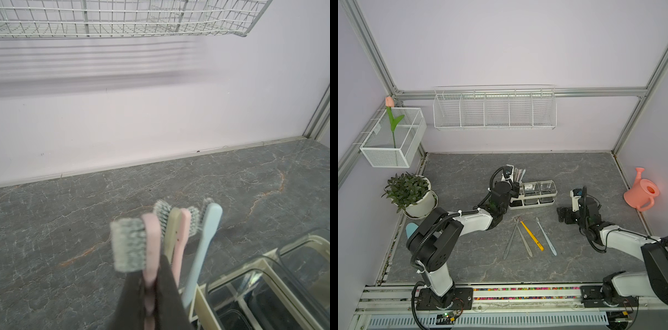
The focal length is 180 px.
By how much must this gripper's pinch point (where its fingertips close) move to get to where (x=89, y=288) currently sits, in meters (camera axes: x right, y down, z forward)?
(-0.090, 0.104, 0.144)

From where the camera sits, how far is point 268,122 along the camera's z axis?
582 mm

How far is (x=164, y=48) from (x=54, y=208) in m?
0.364

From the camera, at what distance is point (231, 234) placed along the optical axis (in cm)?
32.6

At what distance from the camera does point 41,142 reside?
1.225ft

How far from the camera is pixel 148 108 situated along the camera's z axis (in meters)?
0.424

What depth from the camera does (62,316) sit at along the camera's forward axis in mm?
212

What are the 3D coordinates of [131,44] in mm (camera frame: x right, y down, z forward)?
(-66, -216, 347)

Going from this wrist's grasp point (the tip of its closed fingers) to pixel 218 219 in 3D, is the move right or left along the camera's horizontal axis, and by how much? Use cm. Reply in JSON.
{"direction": "right", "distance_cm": 4.6}

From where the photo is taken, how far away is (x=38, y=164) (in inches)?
15.53

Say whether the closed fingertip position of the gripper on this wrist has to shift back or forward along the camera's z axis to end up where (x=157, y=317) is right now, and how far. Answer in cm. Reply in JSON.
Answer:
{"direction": "back", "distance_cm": 3.7}

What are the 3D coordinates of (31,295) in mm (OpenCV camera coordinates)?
(-173, 158, 224)

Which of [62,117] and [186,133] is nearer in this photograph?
[62,117]

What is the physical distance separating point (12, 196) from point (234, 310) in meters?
0.410

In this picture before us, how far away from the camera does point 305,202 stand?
15.86 inches

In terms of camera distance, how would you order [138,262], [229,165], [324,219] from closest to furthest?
[138,262] → [324,219] → [229,165]

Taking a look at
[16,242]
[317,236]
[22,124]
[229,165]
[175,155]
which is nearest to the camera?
[317,236]

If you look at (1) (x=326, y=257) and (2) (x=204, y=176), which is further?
(2) (x=204, y=176)

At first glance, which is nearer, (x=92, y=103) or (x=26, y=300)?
(x=26, y=300)

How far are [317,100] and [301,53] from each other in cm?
18.0

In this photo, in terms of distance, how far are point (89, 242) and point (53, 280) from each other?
0.065 metres

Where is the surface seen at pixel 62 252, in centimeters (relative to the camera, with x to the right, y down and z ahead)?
(-15.8, 12.5, 26.9)

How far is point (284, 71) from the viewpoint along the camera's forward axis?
1.651 feet

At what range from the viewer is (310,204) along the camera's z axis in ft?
1.308

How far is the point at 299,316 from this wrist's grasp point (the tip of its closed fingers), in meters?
0.154

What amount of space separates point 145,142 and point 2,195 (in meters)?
0.324

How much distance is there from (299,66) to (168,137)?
37.3cm
